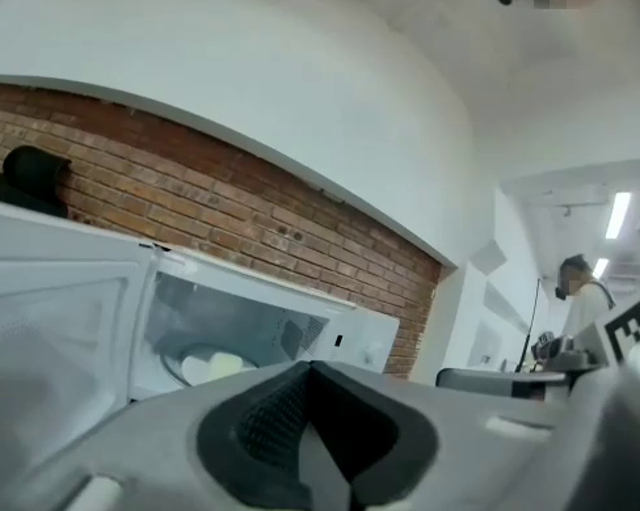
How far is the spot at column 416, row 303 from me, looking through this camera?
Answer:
roughly 121.6cm
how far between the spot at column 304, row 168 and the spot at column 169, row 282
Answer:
roughly 59.6cm
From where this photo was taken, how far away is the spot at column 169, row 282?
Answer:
roughly 39.6cm
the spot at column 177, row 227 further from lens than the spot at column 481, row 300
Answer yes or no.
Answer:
no
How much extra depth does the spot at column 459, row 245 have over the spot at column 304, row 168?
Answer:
roughly 49.2cm
